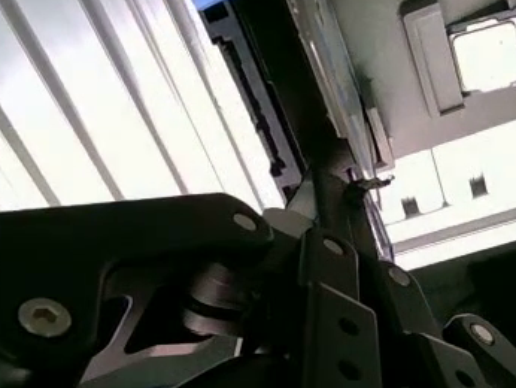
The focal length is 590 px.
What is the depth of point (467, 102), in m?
0.302
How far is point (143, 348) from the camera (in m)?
0.103
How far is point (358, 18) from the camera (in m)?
0.283
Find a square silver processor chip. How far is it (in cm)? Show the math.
Location: (491, 44)
Endpoints: (485, 17), (499, 88)
Size in pixels = sqrt((499 - 485)^2 + (88 - 17)^2) = 72 px
Real size: about 3.4 cm
Distance = focal length * real size / size in pixels = 590 * 3.4 / 72 = 27.9 cm
